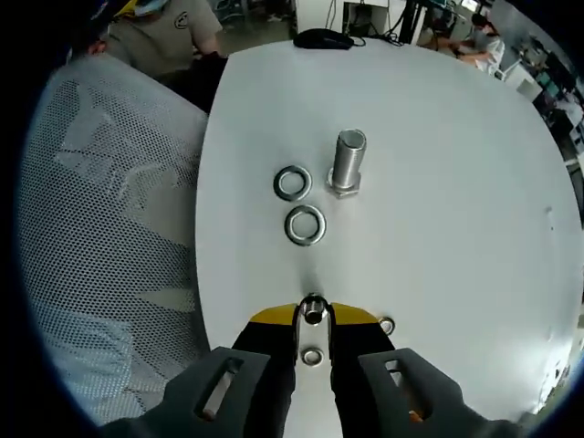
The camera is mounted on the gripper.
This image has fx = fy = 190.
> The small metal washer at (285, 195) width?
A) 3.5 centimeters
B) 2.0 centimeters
A
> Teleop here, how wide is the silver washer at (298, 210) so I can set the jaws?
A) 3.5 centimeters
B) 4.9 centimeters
A
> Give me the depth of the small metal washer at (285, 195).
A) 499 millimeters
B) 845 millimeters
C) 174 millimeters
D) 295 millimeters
C
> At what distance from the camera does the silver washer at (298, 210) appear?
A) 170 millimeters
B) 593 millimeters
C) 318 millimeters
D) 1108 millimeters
A
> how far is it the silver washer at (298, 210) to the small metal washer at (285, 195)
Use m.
0.019 meters
